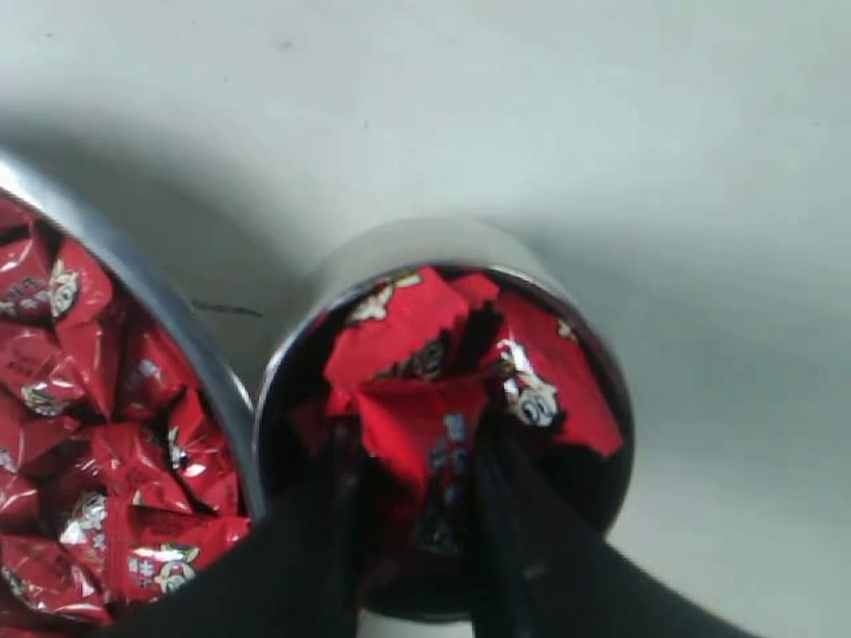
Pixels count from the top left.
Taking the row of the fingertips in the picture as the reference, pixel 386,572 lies below it.
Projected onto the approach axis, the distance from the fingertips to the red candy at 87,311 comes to 1.6 in.
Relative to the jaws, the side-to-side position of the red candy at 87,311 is 3.0 in to the left.
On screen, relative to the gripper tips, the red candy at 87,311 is higher.
